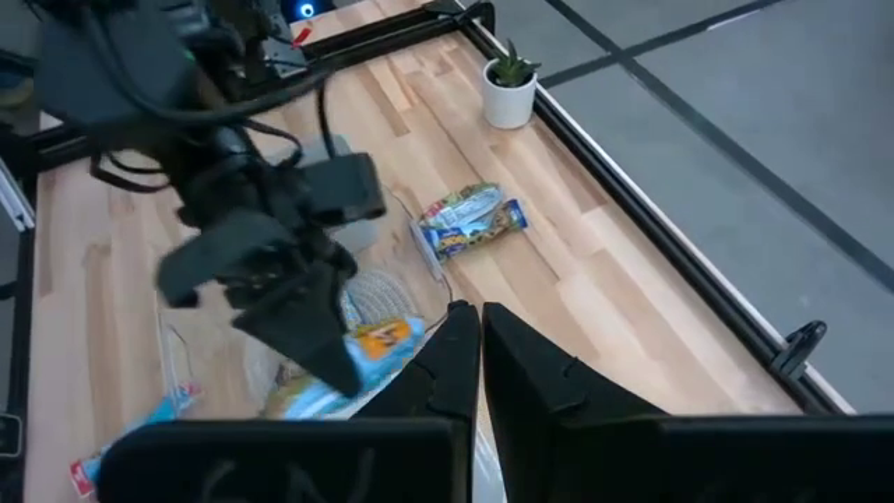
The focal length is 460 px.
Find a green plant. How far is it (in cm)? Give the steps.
Position in the image: (513, 70)
Opposite edges: (498, 58), (526, 80)
Apparent span = √((526 − 498)² + (80 − 58)²) = 36 px
Physical span ≈ 5.2 cm
Distance from the camera = focal length × physical span ÷ apparent span = 460 × 5.2 ÷ 36 = 66.4 cm
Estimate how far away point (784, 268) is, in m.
1.452
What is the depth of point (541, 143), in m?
0.661
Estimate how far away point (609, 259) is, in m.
0.548
